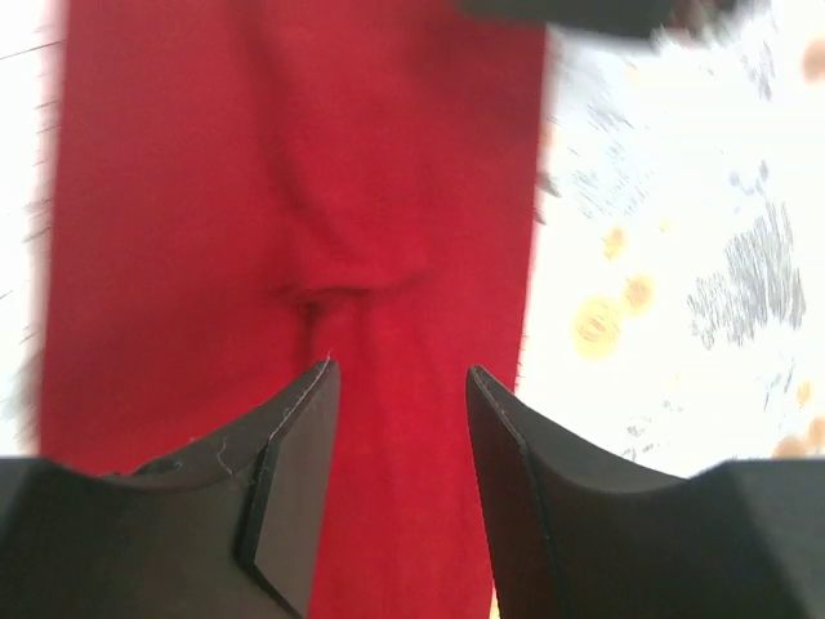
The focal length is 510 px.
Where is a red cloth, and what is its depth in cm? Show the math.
Position in the image: (297, 179)
Endpoints: (51, 286), (521, 319)
Size in pixels = √((521 − 51)² + (319 − 286)²) = 471 px
True size ≈ 23.7 cm
Distance from the camera = focal length × true size / size in pixels = 510 × 23.7 / 471 = 25.7 cm
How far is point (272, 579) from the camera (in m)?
0.08
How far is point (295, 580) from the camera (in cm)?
9.7
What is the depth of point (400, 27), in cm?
26.0
